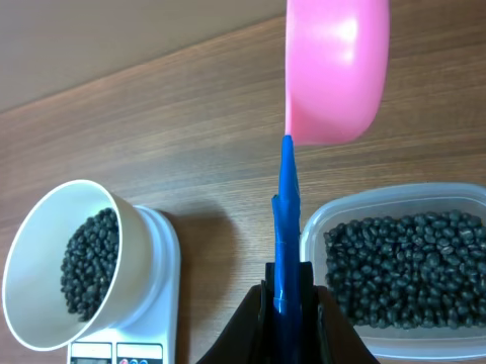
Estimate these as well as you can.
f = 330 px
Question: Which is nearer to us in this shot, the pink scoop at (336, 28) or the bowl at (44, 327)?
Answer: The pink scoop

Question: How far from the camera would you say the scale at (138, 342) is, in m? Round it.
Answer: 0.36 meters

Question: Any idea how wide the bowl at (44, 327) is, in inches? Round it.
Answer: 7 inches

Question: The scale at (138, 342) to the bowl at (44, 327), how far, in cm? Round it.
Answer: 9 centimeters

